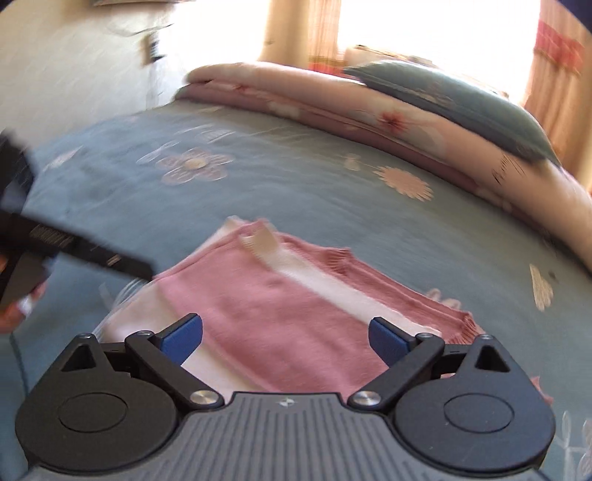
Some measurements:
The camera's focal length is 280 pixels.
Along the camera's viewing axis, the spot at pixel <259, 44> is 1.856 metres out.
Of the spot at pixel <479, 79> and the spot at pixel <69, 140>, the one sitting further away is the spot at pixel <479, 79>.
Comparing the spot at pixel <359, 23> and the spot at pixel <390, 134>, the more distant object is the spot at pixel <359, 23>.
Depth comparison of the spot at pixel <154, 184> and the spot at pixel <445, 182>: the farther is the spot at pixel <445, 182>.
A string stretched from the spot at pixel <359, 23> to the spot at pixel <69, 140> would measure 2.400 metres.
